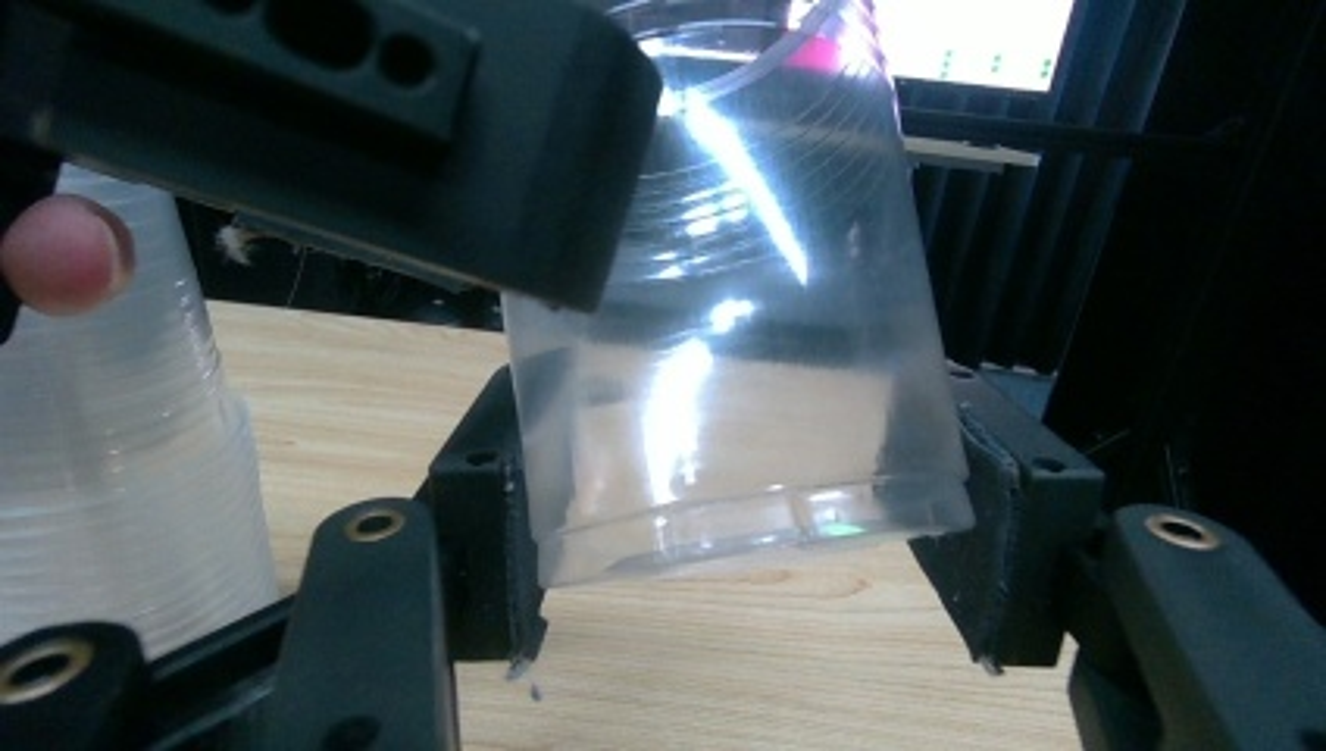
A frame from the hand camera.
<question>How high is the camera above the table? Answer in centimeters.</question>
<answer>19.1 cm</answer>
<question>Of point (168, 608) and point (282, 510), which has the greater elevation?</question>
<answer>point (168, 608)</answer>
